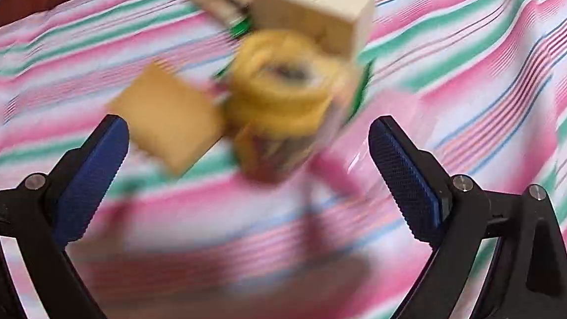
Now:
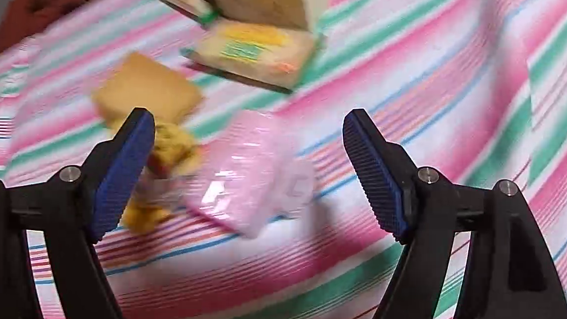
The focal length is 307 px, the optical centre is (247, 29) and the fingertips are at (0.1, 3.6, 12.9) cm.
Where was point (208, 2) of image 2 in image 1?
[241, 12]
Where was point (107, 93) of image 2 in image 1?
[120, 103]
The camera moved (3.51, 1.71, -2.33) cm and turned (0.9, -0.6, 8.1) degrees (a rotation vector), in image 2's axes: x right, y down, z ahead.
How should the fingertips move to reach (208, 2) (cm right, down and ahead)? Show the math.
Same point in image 1: (241, 12)
Lens distortion: small
Without the rotation = (241, 12) rotated by (-0.9, 0.6, -8.1) degrees = (242, 18)
Parallax in x = 242 - 208 = 34 px
Pixels from centre = 242 - 247 = -5 px
Depth = (focal length * move right - pixels from centre * move ahead) / parallax = (307 * 3.51 - (-5) * (-2.33)) / 34 = (1077.57 - 11.65) / 34 = 1065.92 / 34 = 31.4 cm
Right of the camera = (x - centre x) * depth / focal length = (208 - 247) * 31.4 / 307 = -4.0 cm
Down from the camera = (y - centre y) * depth / focal length = (2 - 29) * 31.4 / 307 = -2.8 cm
Offset = (right, down, depth) - fingertips = (-4.0, -2.8, 31.4) - (0.1, 3.6, 12.9) = (-4.1, -6.4, 18.5) cm
Would the fingertips close on that exact spot? no
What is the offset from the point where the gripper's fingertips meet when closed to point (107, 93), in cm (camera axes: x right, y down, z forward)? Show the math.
Same point in image 1: (120, 103)
Lens distortion: too large to triangulate
Depth ≈ 21.3 cm
Right of the camera ≈ -10.7 cm
Down from the camera ≈ 4.9 cm
Offset = (right, down, depth) - fingertips = (-10.7, 4.9, 21.3) - (0.1, 3.6, 12.9) = (-10.8, 1.3, 8.4) cm
Would the fingertips close on that exact spot? no
